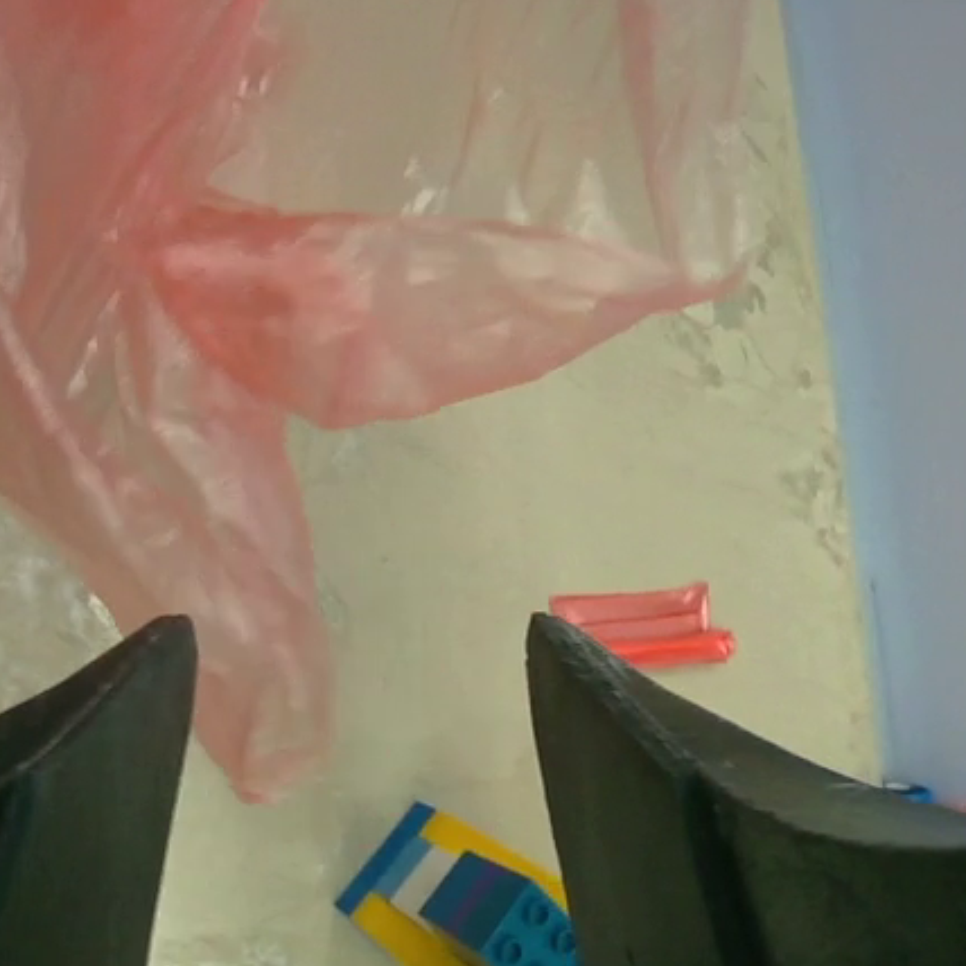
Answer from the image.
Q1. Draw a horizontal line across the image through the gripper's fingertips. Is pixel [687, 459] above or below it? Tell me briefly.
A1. In the image, pixel [687, 459] is above the gripper's fingertips.

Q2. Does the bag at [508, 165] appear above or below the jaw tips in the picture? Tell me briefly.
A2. The bag at [508, 165] appears above the jaw tips in the picture.

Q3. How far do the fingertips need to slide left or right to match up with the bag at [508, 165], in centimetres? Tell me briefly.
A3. Taken left-right from the claw, the bag at [508, 165] is located 8.2cm right.

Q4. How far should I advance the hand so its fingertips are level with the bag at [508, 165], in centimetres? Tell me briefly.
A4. The approach depth from the fingertips to the bag at [508, 165] is about 40.5cm.

